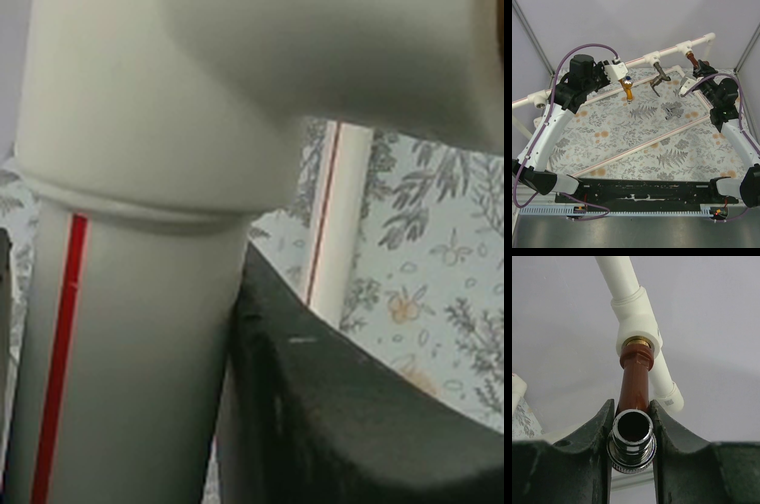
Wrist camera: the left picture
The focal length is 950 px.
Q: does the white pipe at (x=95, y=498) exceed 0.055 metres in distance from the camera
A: yes
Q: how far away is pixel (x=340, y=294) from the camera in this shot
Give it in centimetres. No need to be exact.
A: approx. 53 centimetres
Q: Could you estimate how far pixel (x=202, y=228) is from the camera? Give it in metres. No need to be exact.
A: approx. 0.11 metres
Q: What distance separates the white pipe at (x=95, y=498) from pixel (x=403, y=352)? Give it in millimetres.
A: approx. 422 millimetres
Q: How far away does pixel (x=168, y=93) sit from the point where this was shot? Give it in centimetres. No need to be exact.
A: approx. 10 centimetres
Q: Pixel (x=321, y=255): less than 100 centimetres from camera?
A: yes
